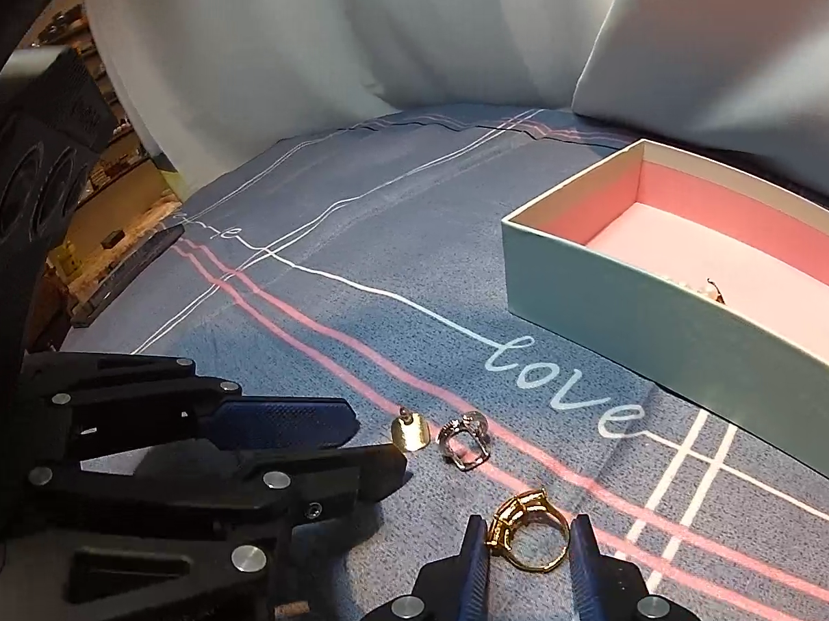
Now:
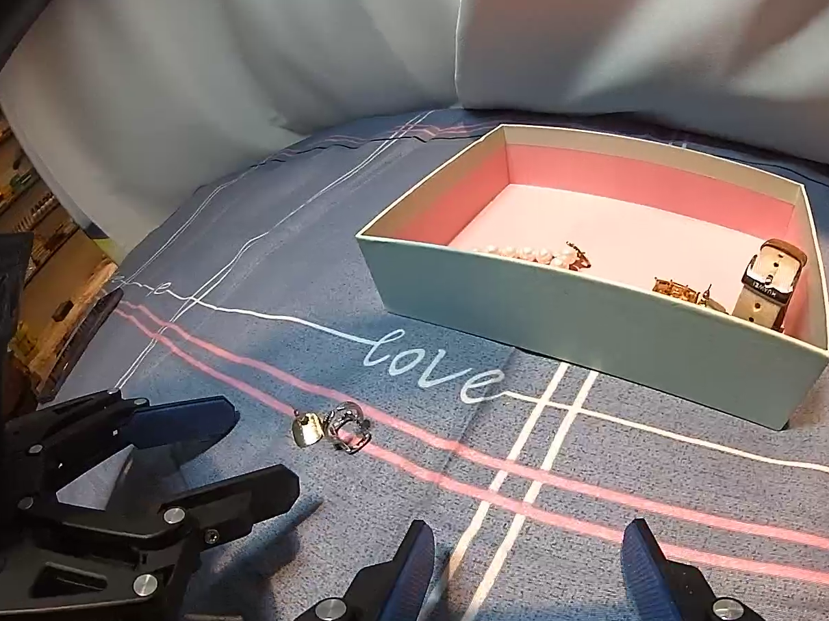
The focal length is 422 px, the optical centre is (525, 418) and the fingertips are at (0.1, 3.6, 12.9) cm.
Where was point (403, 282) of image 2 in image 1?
[546, 285]
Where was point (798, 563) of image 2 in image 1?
out of view
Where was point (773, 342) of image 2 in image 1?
out of view
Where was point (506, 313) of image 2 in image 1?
[654, 344]
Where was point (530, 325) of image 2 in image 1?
[679, 363]
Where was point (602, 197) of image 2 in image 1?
[731, 238]
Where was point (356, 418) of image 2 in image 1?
[476, 430]
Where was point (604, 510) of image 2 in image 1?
[741, 577]
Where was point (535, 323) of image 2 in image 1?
[685, 362]
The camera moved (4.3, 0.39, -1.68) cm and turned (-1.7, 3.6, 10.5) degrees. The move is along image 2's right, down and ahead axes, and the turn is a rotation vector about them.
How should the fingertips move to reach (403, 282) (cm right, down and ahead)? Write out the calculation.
Same point in image 1: (546, 285)
Lens distortion: too large to triangulate
Depth ≈ 17.9 cm
Right of the camera ≈ -5.6 cm
Down from the camera ≈ -6.2 cm
Offset = (right, down, depth) − fingertips = (-5.6, -6.2, 17.9) − (0.1, 3.6, 12.9) = (-5.7, -9.8, 5.0) cm
Would the fingertips close on that exact spot? no
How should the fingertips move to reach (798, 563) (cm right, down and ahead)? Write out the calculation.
Same point in image 1: out of view, so can't triangulate
Depth ≈ 11.4 cm
Right of the camera ≈ 9.2 cm
Down from the camera ≈ 4.9 cm
Offset = (right, down, depth) − fingertips = (9.2, 4.9, 11.4) − (0.1, 3.6, 12.9) = (9.1, 1.3, -1.5) cm
Would the fingertips close on that exact spot? no
